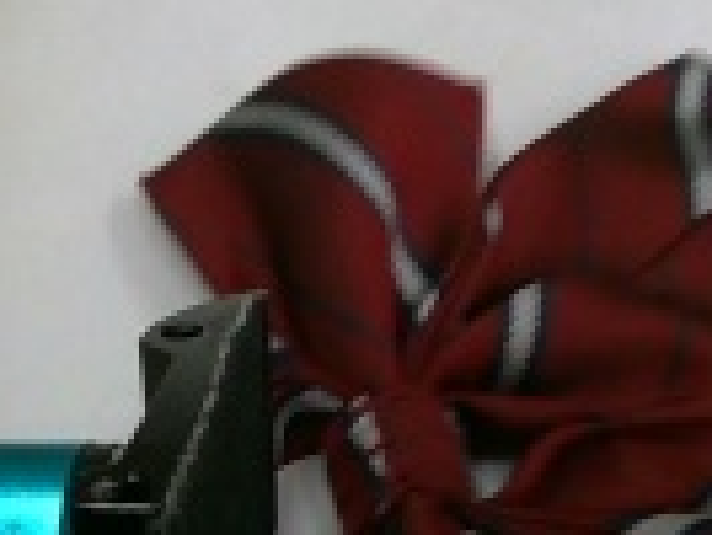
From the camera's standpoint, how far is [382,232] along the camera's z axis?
158 millimetres

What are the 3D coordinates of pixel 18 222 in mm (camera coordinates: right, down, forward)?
(-50, -7, 176)

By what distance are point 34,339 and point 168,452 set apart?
9.0 centimetres

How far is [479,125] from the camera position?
178mm

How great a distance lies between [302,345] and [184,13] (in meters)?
0.084

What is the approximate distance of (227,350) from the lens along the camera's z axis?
9.1 centimetres

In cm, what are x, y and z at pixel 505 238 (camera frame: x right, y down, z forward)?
(2.1, -0.4, 16.4)

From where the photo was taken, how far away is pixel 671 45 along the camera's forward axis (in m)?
0.200

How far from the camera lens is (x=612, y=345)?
145 millimetres

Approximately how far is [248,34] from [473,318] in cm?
7.7

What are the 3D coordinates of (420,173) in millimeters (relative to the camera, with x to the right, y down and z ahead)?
(9, -13, 168)

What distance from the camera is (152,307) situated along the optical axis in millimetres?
164

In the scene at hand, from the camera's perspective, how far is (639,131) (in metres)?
0.176

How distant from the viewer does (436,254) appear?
16.3 centimetres

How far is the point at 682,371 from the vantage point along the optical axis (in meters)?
0.144
